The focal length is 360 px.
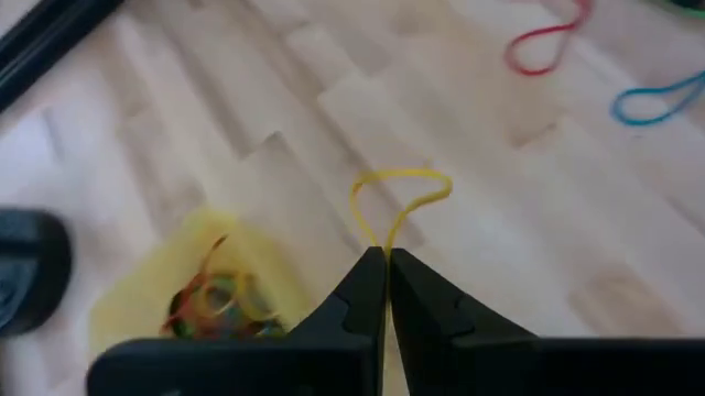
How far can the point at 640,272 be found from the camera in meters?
0.213

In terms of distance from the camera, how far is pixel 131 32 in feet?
1.302

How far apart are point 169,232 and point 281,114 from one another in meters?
0.147

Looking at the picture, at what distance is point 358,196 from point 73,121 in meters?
0.348

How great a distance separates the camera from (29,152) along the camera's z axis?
40.2 centimetres

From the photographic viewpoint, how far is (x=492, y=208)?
9.66 inches

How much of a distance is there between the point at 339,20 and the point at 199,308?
0.268 metres

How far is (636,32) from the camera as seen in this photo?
244 mm

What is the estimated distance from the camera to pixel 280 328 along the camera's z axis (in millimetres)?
246

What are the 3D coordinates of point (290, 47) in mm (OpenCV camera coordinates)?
(-60, -142, 328)

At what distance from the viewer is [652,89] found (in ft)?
0.764

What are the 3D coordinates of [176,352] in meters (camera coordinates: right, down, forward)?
(-0.017, 0.015, 0.035)

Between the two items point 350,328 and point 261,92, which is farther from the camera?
point 261,92

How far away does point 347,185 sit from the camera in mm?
281

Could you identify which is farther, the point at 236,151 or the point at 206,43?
the point at 206,43

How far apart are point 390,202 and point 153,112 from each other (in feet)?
0.868

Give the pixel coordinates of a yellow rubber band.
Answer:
[402, 198]

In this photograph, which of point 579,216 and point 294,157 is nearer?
point 579,216
